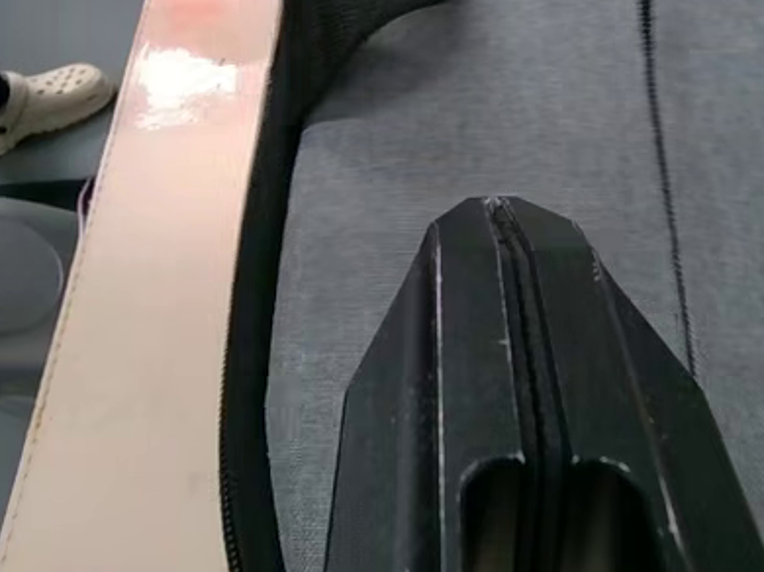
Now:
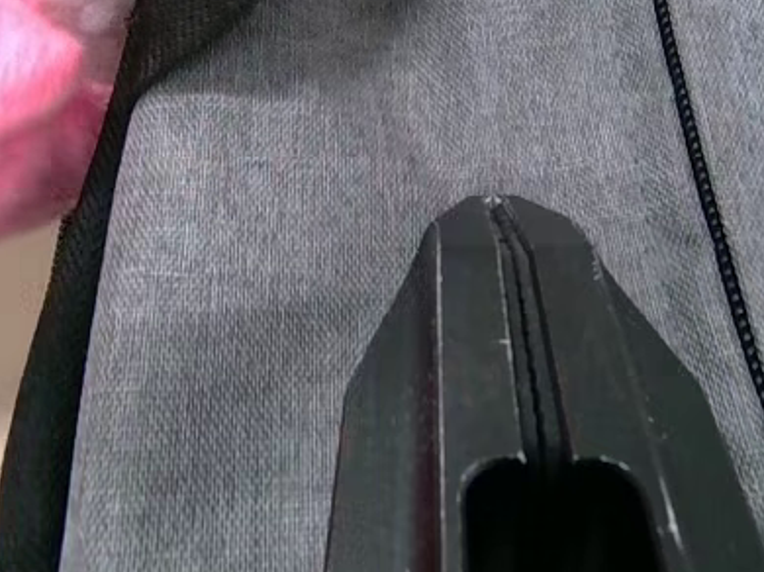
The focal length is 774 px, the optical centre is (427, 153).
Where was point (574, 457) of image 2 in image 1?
on the gripper
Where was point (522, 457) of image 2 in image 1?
on the gripper
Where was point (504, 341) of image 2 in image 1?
on the gripper
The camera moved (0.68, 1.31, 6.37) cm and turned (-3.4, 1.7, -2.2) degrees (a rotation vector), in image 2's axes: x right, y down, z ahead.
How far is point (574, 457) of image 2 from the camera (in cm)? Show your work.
In image 1: it moves with the camera, so can't triangulate
Estimated depth ≈ 5.7 cm
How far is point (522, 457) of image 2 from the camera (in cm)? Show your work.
In image 1: it moves with the camera, so can't triangulate
Estimated depth ≈ 5.7 cm
